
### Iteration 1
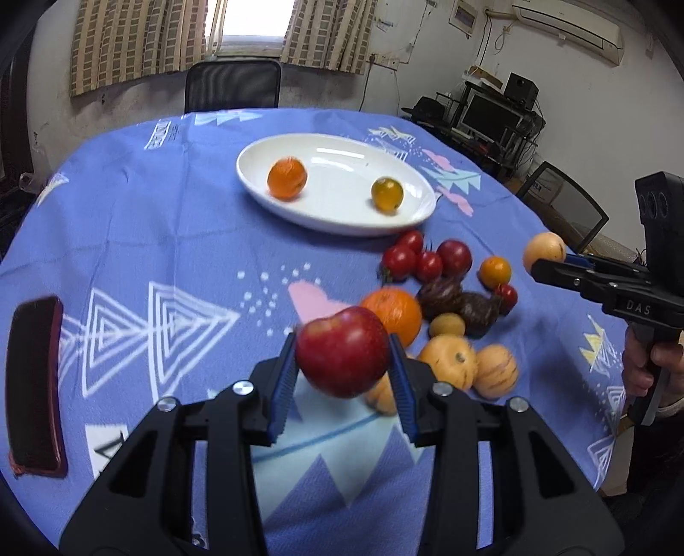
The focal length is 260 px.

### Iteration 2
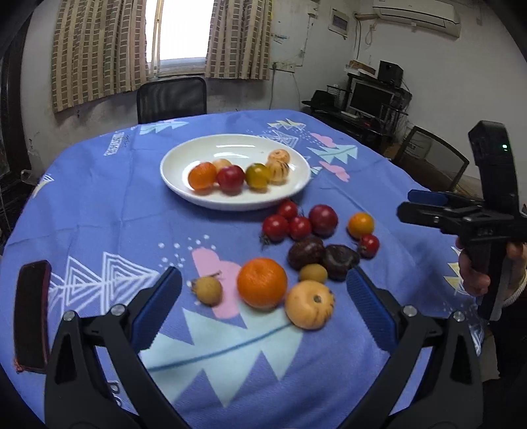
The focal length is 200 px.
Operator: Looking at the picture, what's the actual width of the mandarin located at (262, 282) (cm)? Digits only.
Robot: 4.4

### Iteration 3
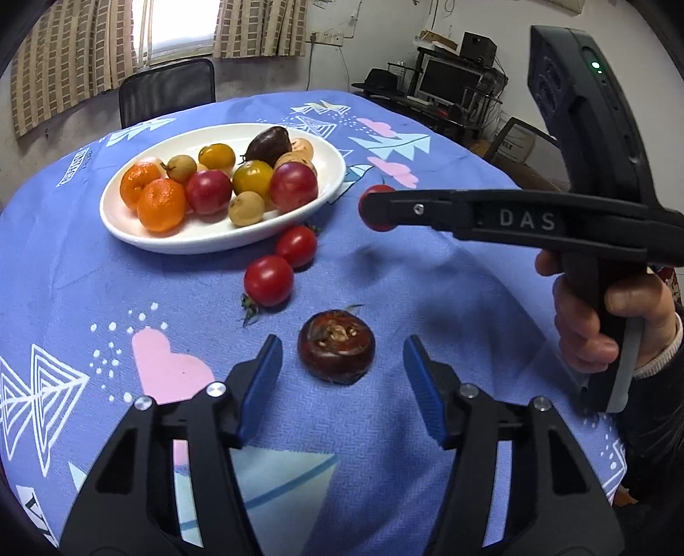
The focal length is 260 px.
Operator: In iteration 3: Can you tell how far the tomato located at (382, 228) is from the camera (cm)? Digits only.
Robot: 14.1
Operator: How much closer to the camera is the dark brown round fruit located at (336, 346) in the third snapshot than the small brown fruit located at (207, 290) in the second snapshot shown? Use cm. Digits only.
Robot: 3.9
